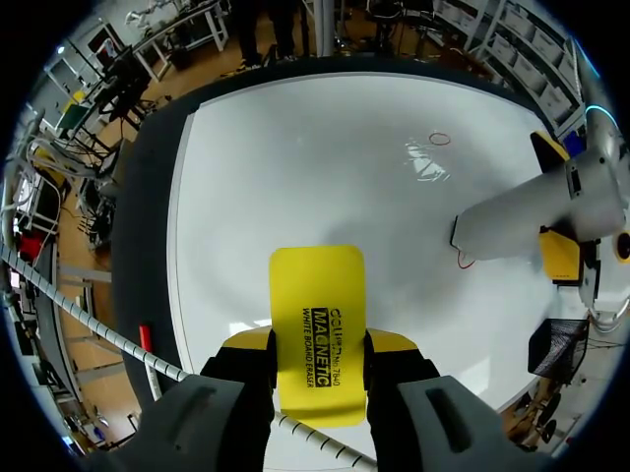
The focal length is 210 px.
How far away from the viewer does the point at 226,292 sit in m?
0.19

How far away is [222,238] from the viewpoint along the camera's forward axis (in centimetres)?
20.6

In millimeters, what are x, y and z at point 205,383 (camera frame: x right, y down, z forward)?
(-36, 45, 46)

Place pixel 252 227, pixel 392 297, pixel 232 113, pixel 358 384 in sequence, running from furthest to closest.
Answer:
pixel 232 113
pixel 252 227
pixel 392 297
pixel 358 384

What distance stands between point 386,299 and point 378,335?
0.10 metres

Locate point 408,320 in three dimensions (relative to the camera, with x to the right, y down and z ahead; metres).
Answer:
(0.087, 0.078, 0.182)

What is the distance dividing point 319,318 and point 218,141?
26.5 centimetres

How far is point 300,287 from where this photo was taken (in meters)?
0.10

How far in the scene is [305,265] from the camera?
99 mm

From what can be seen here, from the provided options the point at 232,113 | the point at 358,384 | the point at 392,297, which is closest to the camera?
the point at 358,384

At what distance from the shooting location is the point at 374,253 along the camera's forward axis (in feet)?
0.65

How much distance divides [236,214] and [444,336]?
0.854 feet

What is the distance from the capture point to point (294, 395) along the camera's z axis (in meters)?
0.08

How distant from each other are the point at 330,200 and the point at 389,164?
8.2 cm

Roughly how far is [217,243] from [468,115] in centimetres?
42.2

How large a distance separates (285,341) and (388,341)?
4.8cm

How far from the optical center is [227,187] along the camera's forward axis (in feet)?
0.72

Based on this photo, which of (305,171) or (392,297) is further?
(305,171)

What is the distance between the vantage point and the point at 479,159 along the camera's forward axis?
217mm

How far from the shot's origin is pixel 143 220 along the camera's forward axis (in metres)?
0.22

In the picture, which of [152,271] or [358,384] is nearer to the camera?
[358,384]

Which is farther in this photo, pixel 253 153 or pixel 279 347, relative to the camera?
pixel 253 153

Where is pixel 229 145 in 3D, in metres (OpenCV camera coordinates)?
(-0.119, -0.126, 0.233)
